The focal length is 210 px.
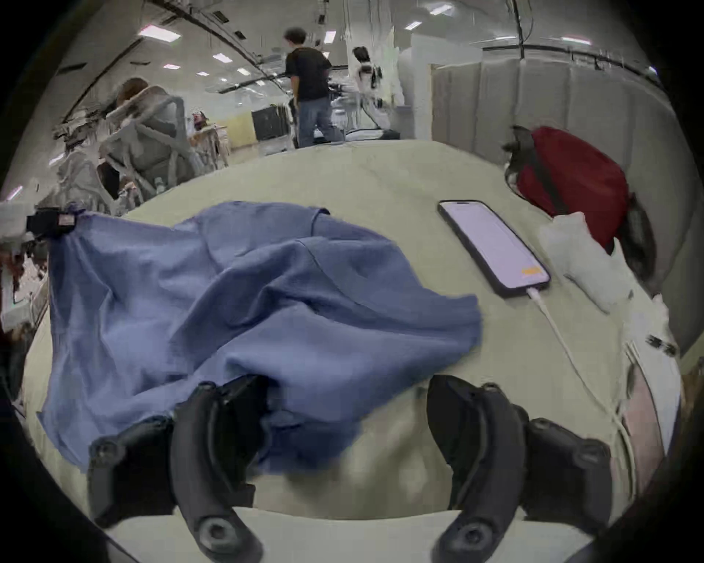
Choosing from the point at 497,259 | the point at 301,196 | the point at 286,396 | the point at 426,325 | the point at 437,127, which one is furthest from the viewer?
the point at 437,127

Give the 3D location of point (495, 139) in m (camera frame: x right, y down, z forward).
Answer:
(0.404, -0.400, 0.405)

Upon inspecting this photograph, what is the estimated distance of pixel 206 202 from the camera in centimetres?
36.0

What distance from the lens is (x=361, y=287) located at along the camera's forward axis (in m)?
0.14

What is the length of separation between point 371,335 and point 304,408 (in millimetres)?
53

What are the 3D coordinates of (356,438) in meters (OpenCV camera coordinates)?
(0.002, 0.083, 0.091)

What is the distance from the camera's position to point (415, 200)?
0.27 meters

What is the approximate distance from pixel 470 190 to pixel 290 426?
1.256ft

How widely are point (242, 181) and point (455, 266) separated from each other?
50.2cm

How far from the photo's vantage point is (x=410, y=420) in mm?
95

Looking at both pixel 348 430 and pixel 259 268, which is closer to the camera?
pixel 348 430

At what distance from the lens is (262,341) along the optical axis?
0.357ft

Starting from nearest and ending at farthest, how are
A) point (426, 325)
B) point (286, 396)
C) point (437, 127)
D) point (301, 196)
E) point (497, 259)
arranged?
1. point (286, 396)
2. point (426, 325)
3. point (497, 259)
4. point (301, 196)
5. point (437, 127)

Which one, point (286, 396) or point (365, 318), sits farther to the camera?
point (365, 318)

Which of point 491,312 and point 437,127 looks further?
point 437,127

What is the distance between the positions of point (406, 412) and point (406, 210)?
22.4cm

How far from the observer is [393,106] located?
7.646ft

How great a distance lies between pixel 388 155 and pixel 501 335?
492 mm

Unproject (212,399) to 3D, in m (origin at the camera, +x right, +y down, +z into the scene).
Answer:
(-0.055, 0.046, 0.061)

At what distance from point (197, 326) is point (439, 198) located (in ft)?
1.05

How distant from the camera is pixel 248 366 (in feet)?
0.31

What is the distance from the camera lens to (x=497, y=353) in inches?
4.49

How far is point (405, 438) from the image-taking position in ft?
0.29
